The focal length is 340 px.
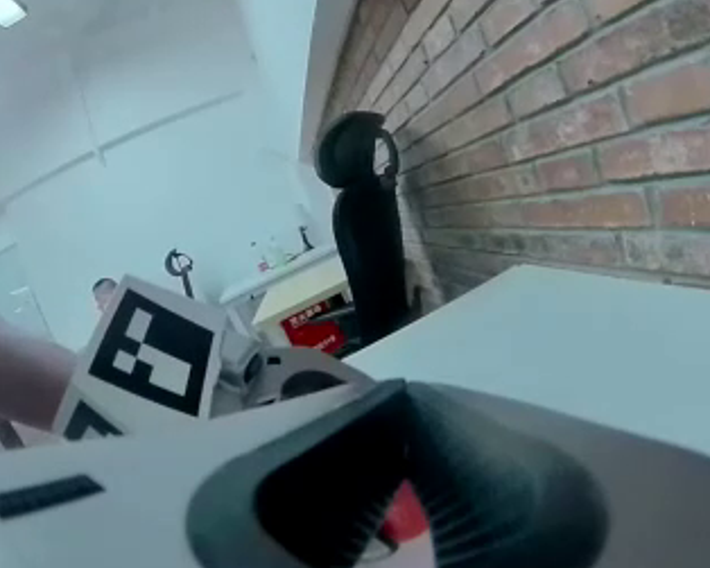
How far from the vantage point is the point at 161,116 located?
81.46 inches

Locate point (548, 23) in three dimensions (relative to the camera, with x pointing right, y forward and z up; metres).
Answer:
(0.215, 0.280, 0.297)

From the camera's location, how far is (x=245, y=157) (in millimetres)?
2251

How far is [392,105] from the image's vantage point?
796 mm

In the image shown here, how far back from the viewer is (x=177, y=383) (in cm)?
14.9

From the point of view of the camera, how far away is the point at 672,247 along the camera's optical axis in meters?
0.27

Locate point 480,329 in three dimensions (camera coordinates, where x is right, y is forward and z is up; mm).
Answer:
(171, 458, -67)

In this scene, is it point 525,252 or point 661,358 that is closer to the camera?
point 661,358

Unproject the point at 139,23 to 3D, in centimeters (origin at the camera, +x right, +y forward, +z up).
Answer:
(-170.2, 194.4, 179.5)

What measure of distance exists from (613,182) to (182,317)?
1.408ft

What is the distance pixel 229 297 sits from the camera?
77.38 inches

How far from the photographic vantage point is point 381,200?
0.74 meters

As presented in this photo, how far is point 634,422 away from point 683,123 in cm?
26.9

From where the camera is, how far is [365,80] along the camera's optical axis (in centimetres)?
88.2

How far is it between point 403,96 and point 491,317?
0.55 metres

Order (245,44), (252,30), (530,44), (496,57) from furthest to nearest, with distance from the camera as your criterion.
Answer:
(245,44)
(252,30)
(496,57)
(530,44)

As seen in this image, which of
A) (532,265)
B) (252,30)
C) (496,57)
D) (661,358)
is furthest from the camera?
(252,30)

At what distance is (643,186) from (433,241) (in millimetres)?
686

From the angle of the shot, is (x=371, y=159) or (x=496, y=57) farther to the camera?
(x=371, y=159)

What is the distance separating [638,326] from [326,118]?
153.3 centimetres

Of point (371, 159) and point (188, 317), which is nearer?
point (188, 317)

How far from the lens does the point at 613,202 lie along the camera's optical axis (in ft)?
1.07

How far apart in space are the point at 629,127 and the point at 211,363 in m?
0.41
